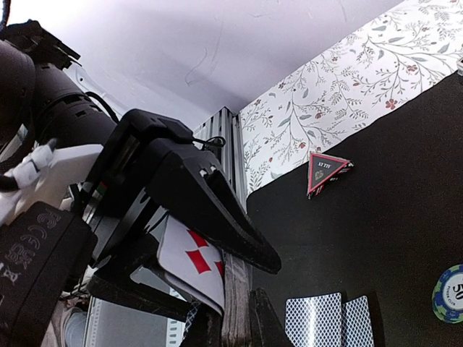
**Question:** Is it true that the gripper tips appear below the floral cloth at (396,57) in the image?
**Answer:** yes

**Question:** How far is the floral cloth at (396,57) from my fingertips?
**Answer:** 394 mm

